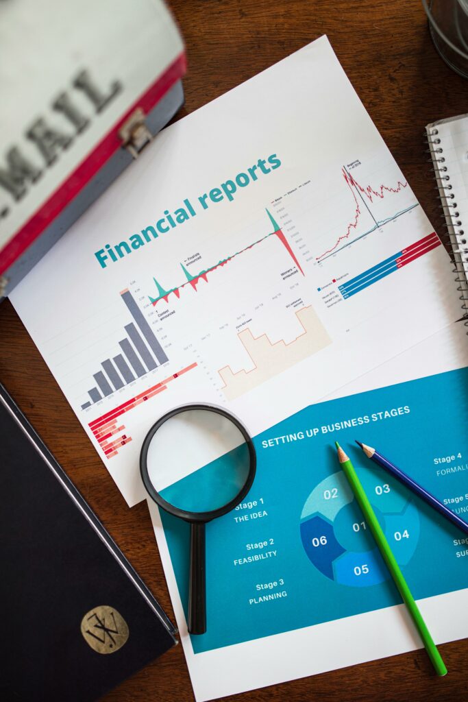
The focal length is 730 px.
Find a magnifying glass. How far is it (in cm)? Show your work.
Position in the image: (196, 480)
Endpoints: (196, 632), (199, 404)
Span in pixels = √((199 - 196)² + (632 - 404)²) = 228 px
Actual span ≈ 15.7 cm
Distance from the camera = focal length × actual span / span in pixels = 730 × 15.7 / 228 = 50.3 cm
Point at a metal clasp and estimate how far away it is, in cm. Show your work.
Position in the image: (136, 134)
Endpoints: (133, 157), (137, 107)
Span in pixels = √((137 - 133)² + (157 - 107)²) = 50 px
Actual span ≈ 3.0 cm
Distance from the camera = focal length × actual span / span in pixels = 730 × 3.0 / 50 = 43.8 cm
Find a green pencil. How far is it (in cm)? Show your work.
Position in the image: (391, 561)
Endpoints: (337, 441), (444, 674)
Span in pixels = √((444 - 337)² + (674 - 441)²) = 256 px
Actual span ≈ 17.8 cm
Distance from the camera = focal length × actual span / span in pixels = 730 × 17.8 / 256 = 50.8 cm
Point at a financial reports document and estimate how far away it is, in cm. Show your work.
Position in the image: (238, 265)
Endpoints: (59, 384), (392, 160)
Span in pixels = √((392 - 59)² + (384 - 160)²) = 401 px
Actual span ≈ 27.8 cm
Distance from the camera = focal length × actual span / span in pixels = 730 × 27.8 / 401 = 50.6 cm
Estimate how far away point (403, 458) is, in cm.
51.6
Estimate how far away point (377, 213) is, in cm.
50.4
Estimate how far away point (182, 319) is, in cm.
50.8
